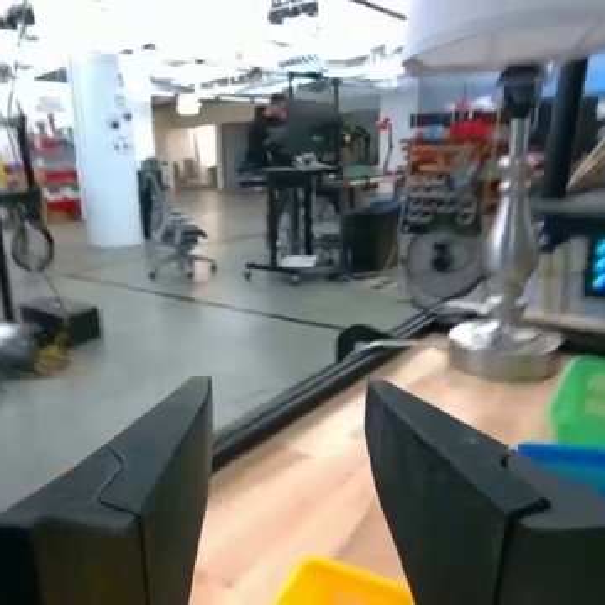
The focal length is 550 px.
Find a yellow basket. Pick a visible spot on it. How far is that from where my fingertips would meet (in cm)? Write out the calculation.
Where the fingertips would meet: pixel (290, 403), depth: about 11.0 cm
Yellow basket: pixel (326, 582), depth: about 28.6 cm
Ahead = object depth - fingertip depth = 28.6 - 11.0 = 17.6 cm
Right of the fingertips: about 3.6 cm
Down from the fingertips: about 12.5 cm
Distance = sqrt(ahead^2 + right^2 + down^2) = sqrt(17.6^2 + 3.6^2 + 12.5^2) = 21.9 cm
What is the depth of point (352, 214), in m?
3.961
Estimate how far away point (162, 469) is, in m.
0.069
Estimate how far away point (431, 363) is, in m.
0.663
